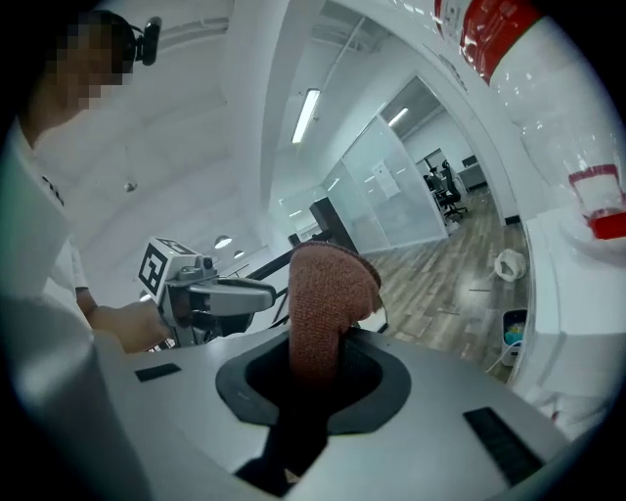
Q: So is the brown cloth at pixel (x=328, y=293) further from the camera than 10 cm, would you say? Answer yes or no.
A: no
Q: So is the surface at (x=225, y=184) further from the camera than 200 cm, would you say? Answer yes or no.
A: yes
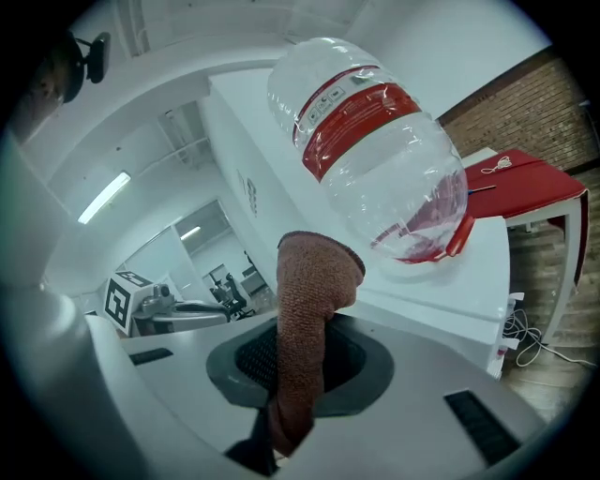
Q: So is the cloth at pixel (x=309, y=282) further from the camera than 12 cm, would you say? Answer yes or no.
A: no
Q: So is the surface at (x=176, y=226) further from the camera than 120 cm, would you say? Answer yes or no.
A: yes
